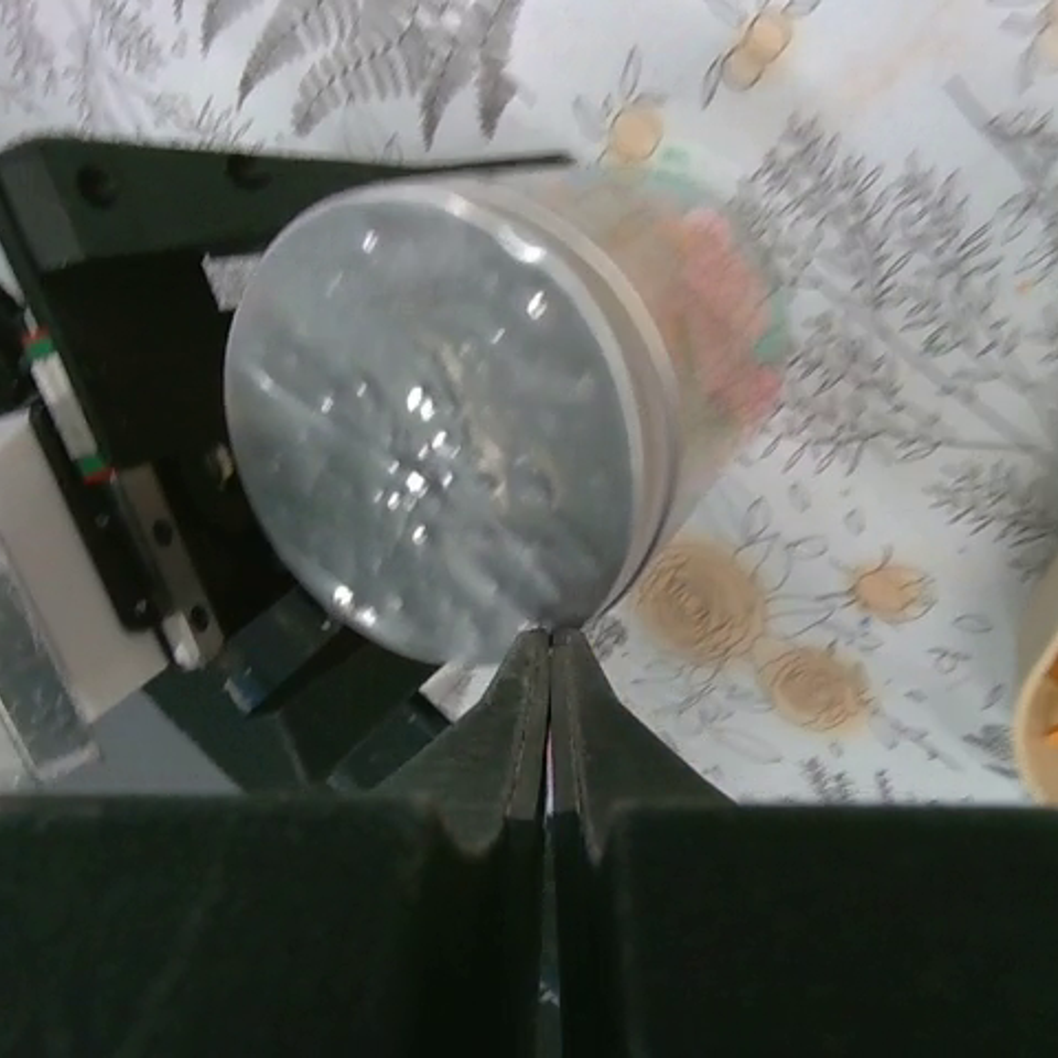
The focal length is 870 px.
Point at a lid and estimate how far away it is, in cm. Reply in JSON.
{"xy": [435, 419], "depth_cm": 14.7}
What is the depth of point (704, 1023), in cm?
3.0
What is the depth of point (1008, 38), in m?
0.173
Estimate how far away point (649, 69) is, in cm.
20.4
